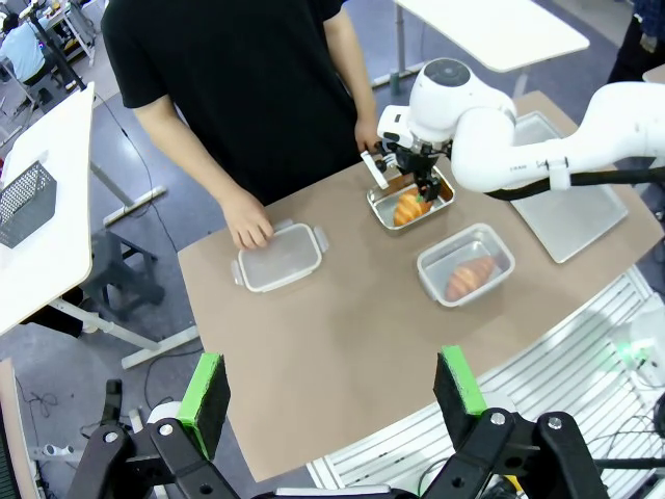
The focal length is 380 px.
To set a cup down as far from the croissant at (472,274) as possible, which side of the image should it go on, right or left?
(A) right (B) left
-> B
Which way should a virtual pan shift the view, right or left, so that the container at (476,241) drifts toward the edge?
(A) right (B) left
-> B
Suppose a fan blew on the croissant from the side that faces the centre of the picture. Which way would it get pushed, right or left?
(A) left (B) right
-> B
